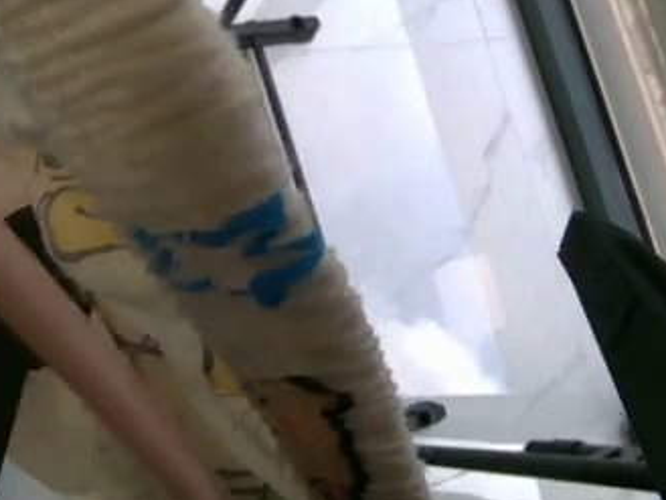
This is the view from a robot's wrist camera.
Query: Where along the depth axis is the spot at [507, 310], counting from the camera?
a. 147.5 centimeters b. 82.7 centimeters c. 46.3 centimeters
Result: b
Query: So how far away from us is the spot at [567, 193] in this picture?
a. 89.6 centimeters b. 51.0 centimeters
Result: a
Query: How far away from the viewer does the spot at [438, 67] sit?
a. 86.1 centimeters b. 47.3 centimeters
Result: a
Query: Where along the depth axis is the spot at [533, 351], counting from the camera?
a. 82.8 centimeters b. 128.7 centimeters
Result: a
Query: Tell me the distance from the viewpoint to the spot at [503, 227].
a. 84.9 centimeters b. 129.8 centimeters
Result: a
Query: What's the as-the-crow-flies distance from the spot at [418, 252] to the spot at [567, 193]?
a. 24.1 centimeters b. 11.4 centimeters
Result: a
